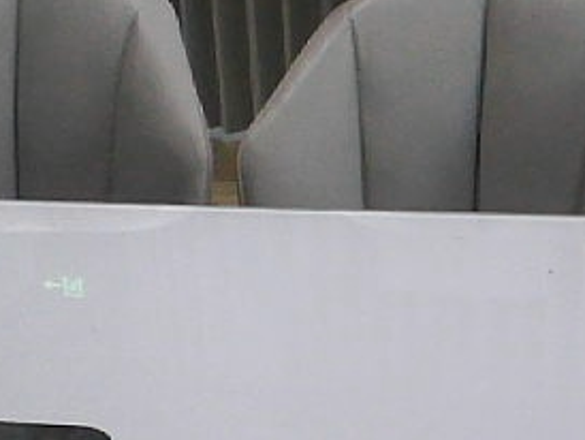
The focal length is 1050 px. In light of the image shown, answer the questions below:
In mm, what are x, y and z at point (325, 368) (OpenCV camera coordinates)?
(19, 86, 607)

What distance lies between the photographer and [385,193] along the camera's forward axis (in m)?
1.170

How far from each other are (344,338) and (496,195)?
0.554m

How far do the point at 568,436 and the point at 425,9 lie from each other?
0.742 metres

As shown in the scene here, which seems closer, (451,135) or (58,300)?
(58,300)

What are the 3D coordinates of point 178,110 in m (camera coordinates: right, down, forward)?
(-0.119, -0.115, 1.136)

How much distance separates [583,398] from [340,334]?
163 mm

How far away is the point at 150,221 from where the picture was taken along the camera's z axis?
89.3 cm

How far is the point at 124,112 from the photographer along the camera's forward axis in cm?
118.7

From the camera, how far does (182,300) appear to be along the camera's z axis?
0.720 metres

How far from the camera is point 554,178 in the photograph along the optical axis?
112.0 centimetres

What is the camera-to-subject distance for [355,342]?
64.1 centimetres

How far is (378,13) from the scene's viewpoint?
3.860 feet

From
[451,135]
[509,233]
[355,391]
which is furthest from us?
[451,135]

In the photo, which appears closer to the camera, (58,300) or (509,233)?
(58,300)

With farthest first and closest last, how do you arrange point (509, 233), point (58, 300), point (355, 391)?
point (509, 233) > point (58, 300) > point (355, 391)

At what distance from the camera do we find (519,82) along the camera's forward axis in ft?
3.744

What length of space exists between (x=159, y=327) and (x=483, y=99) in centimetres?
60.8

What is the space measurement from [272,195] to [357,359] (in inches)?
20.45

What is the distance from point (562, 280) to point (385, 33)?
1.702ft

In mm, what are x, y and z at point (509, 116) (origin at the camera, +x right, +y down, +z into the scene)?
(237, -114, 1146)

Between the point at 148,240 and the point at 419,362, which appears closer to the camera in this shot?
the point at 419,362

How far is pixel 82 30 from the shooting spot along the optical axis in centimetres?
122.9
